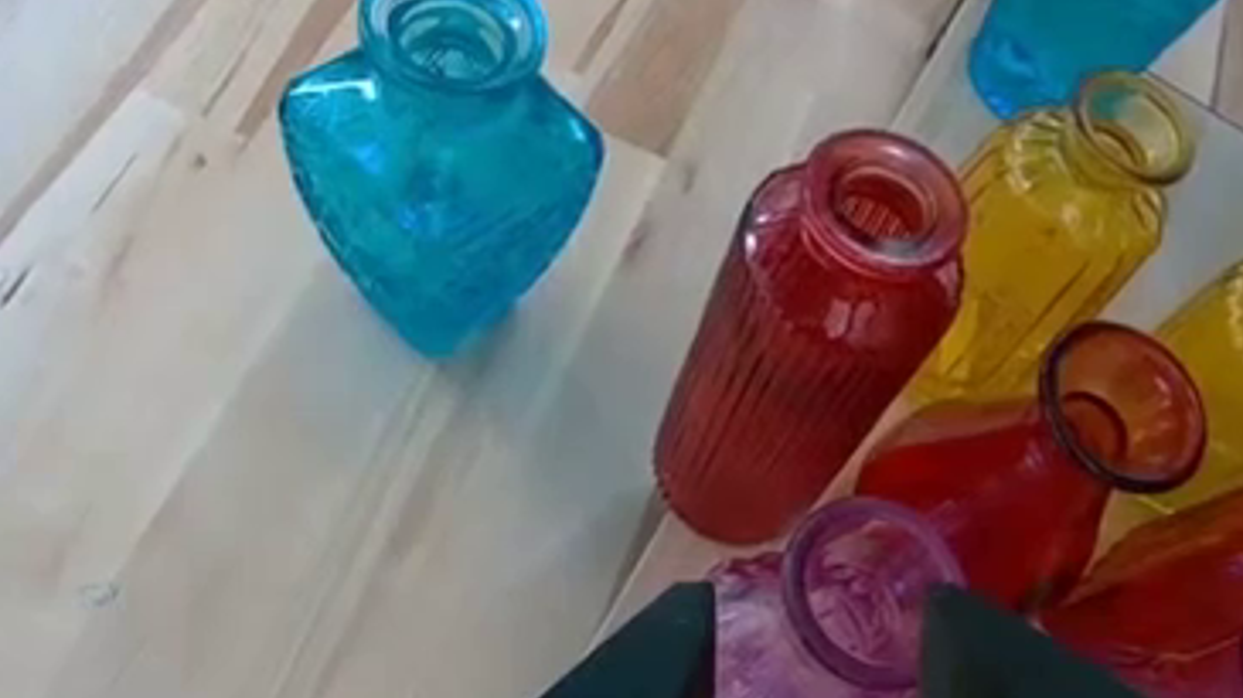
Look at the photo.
- Can the hand, opened 3 cm, get around the red vase located at (836,294)?
(A) Yes
(B) No
- (B) No
